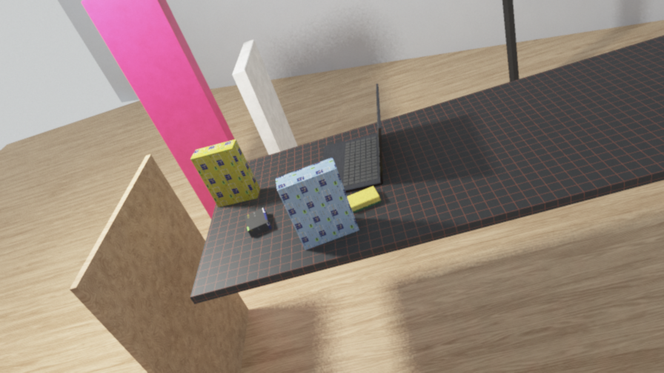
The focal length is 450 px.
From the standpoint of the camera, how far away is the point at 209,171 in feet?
4.858

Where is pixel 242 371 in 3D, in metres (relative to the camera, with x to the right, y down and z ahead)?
(-0.392, 0.812, 1.987)

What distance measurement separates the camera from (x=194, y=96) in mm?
2458

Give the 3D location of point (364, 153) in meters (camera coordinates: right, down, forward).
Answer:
(0.112, -0.112, 1.534)

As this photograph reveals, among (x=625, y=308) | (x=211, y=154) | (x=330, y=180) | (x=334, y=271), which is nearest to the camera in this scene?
(x=330, y=180)

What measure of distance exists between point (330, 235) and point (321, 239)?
2.8cm

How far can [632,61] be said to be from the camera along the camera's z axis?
1508 millimetres

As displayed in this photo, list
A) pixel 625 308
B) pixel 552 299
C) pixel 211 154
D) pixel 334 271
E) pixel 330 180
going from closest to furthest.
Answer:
pixel 330 180, pixel 211 154, pixel 625 308, pixel 552 299, pixel 334 271

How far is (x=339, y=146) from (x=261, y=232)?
17.73 inches

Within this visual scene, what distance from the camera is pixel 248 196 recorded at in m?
1.535

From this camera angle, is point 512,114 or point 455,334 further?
point 455,334

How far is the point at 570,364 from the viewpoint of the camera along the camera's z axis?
158.5 centimetres

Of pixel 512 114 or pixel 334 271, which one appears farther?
pixel 334 271

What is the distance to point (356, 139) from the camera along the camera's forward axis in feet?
5.349

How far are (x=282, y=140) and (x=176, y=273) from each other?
119.6 cm

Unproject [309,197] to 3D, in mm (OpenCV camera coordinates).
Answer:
(-58, 29, 1159)

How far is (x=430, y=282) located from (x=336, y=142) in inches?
32.80

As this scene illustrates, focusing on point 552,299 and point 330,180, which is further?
point 552,299

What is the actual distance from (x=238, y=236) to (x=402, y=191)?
51.8 centimetres

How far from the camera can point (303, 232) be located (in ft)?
3.983

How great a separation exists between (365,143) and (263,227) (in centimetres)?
47.9

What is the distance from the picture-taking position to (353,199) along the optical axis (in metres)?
1.327

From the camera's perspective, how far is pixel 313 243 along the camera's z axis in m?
1.240
